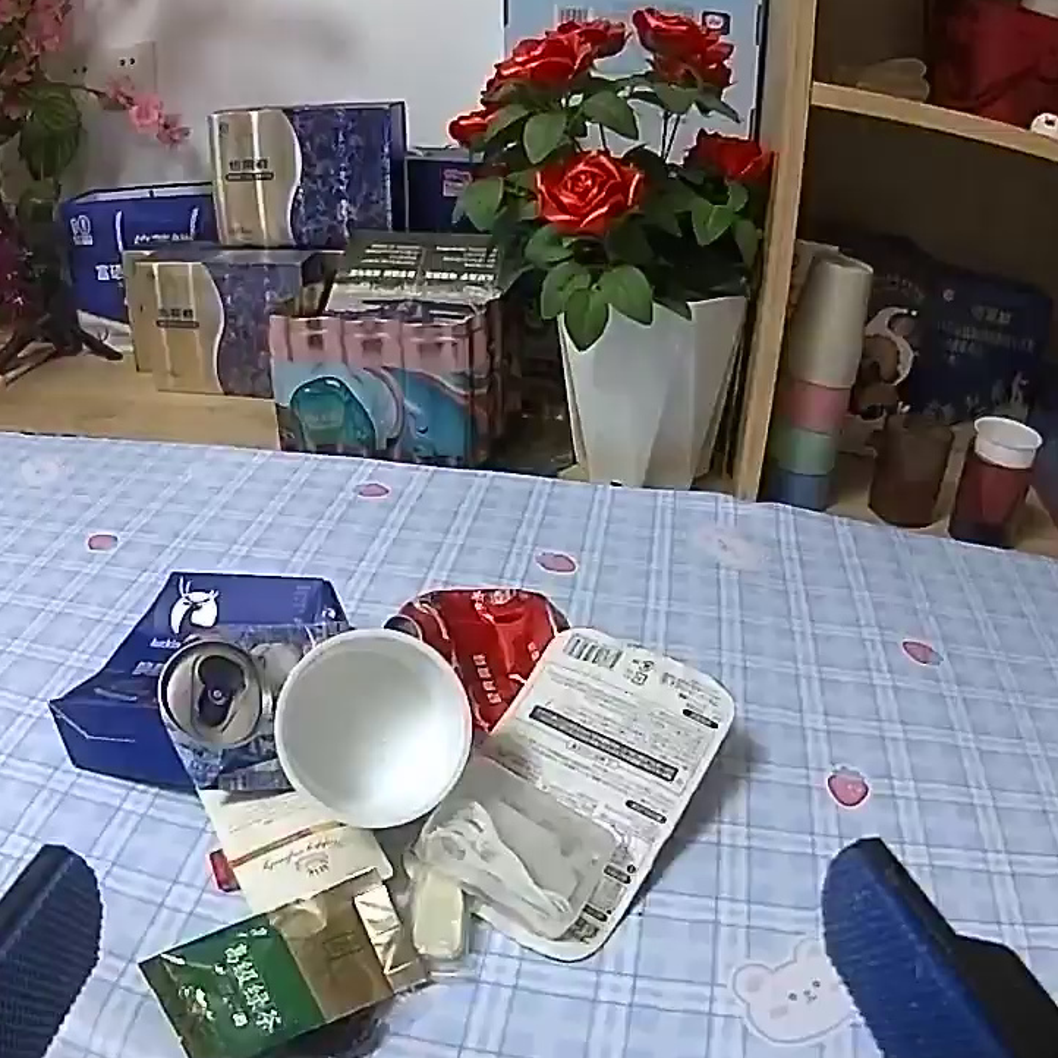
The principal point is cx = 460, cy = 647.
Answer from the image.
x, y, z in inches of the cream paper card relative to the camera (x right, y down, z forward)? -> (-3.0, 4.5, 15.6)
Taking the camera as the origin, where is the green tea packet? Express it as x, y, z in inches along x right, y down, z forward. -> (-3.7, 6.4, 13.0)
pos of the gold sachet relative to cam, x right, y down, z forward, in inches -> (-1.8, 5.6, 14.1)
